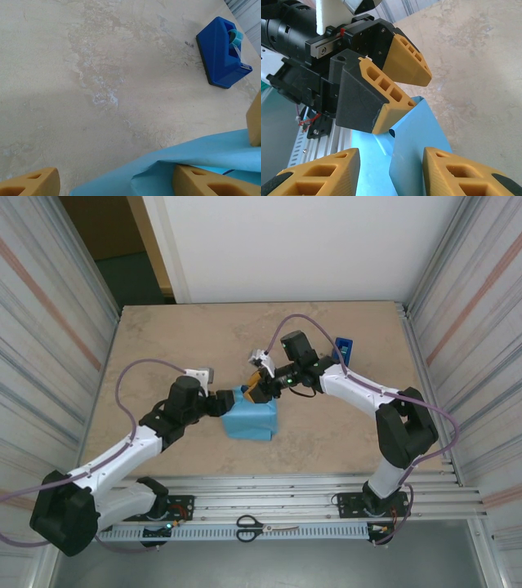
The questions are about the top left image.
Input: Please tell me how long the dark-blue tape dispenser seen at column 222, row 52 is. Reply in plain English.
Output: Approximately 0.159 metres.
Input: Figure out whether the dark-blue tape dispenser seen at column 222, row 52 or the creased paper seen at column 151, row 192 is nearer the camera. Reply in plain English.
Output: I'd say the creased paper.
